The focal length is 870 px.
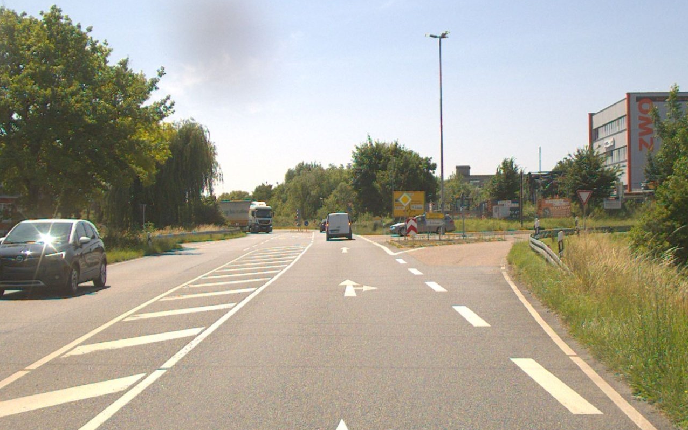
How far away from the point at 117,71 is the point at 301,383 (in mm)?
40672

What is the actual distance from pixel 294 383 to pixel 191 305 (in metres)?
7.82

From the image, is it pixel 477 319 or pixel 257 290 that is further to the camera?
pixel 257 290

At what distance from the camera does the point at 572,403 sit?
7155 mm

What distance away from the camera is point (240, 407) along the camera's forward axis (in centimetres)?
722

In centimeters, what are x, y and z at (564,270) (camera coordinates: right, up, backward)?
(458, -109, -1794)

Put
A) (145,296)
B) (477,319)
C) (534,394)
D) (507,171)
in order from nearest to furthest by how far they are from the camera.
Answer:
(534,394) < (477,319) < (145,296) < (507,171)

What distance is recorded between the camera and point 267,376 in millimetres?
8575

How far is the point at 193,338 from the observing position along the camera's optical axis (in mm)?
11382

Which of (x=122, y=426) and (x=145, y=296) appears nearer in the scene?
(x=122, y=426)

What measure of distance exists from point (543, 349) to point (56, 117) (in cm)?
3632

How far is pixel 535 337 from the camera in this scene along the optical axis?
37.3ft

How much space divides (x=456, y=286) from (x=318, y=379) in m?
10.8

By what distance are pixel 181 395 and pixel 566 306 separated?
7128 millimetres

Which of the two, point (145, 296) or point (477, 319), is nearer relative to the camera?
point (477, 319)

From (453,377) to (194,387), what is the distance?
2.48 m

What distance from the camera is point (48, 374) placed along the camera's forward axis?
29.0ft

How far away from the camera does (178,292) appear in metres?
18.8

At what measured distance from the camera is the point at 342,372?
29.0ft

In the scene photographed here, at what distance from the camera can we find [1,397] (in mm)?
7629

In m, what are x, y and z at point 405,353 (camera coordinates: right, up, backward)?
(0.72, -1.53, -10.05)

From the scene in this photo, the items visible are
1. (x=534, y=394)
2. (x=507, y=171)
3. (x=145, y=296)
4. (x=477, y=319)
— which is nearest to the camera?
(x=534, y=394)

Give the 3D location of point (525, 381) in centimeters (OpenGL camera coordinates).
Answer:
(174, -152, -825)
